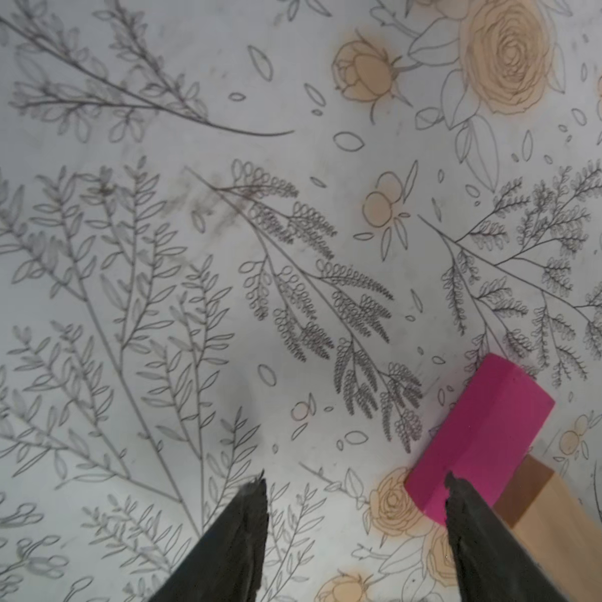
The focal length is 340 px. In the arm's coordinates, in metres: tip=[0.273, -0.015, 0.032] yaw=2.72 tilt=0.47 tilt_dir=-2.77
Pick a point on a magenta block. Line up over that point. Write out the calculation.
Magenta block: pixel (483, 433)
Going straight down, the gripper lands at: (324, 446)
Gap right in the image ≈ 0.055 m
Gap up in the image ≈ 0.003 m
Image right, in the arm's axes = (cos(yaw), sin(yaw)) = (cos(2.72), sin(2.72)) = (-0.912, 0.409)
Image up, in the arm's axes = (-sin(yaw), cos(yaw)) = (-0.409, -0.912)
Move = gap right × image right + gap up × image up = 0.055 × (-0.912, 0.409) + 0.003 × (-0.409, -0.912) = (-0.051, 0.020) m
Goal = tip + move = (0.273, -0.015) + (-0.051, 0.020) = (0.222, 0.005) m
Length of the move = √((-0.051)² + 0.020²) = 0.055 m
Already lined up (within 0.02 m)? 0.055 ≥ 0.02, so no
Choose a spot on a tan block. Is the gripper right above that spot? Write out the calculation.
Tan block: pixel (560, 531)
Going straight down, the gripper lands at: (324, 446)
Gap right in the image ≈ 0.101 m
Gap up in the image ≈ -0.049 m
Image right, in the arm's axes = (cos(yaw), sin(yaw)) = (cos(2.72), sin(2.72)) = (-0.912, 0.409)
Image up, in the arm's axes = (-sin(yaw), cos(yaw)) = (-0.409, -0.912)
Move = gap right × image right + gap up × image up = 0.101 × (-0.912, 0.409) + (-0.049) × (-0.409, -0.912) = (-0.072, 0.086) m
Goal = tip + move = (0.273, -0.015) + (-0.072, 0.086) = (0.201, 0.071) m
Length of the move = √((-0.072)² + 0.086²) = 0.112 m
Lined up (within 0.02 m)? 0.112 ≥ 0.02, so no
